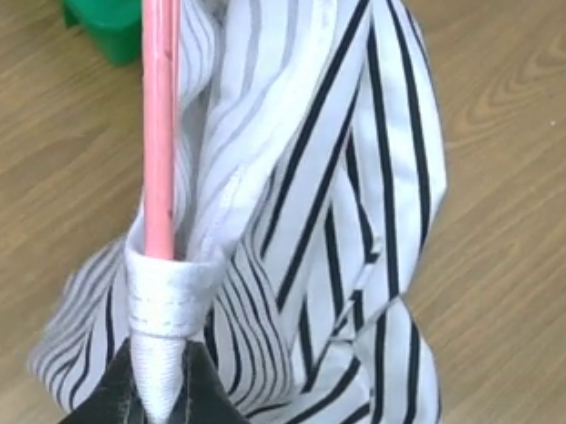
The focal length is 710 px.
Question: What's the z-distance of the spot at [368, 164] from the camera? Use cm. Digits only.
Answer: 38.1

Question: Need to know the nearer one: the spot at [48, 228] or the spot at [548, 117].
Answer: spot at [48, 228]

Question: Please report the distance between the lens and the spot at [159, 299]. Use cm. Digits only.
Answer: 10.9

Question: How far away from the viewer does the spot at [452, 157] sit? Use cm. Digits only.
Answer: 45.2

